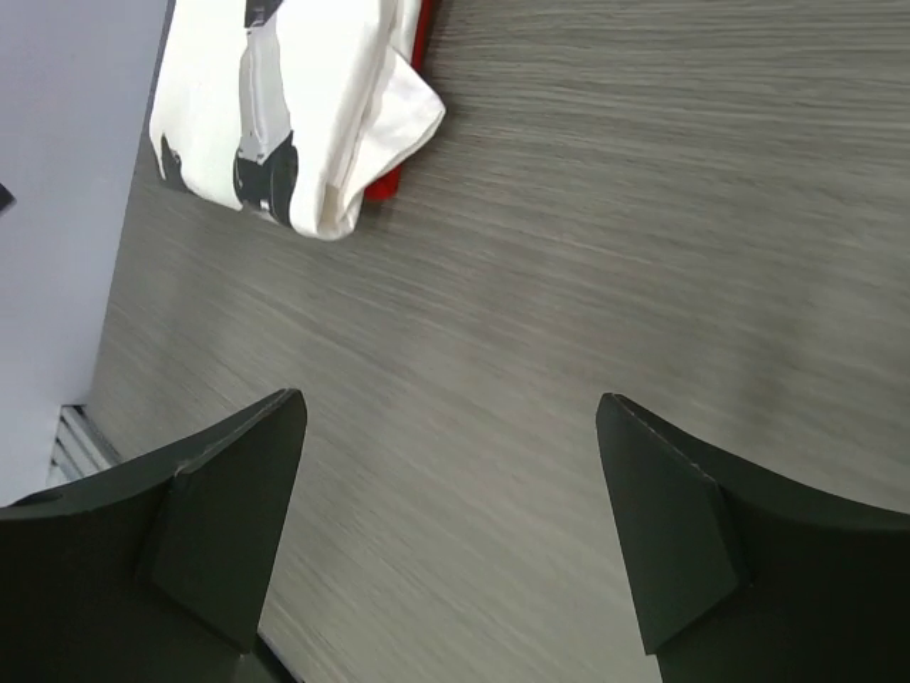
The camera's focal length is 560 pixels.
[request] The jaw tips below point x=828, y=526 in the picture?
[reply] no
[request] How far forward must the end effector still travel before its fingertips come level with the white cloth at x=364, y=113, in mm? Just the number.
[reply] 205
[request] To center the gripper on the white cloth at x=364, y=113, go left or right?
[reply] left
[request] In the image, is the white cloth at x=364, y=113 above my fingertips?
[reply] yes
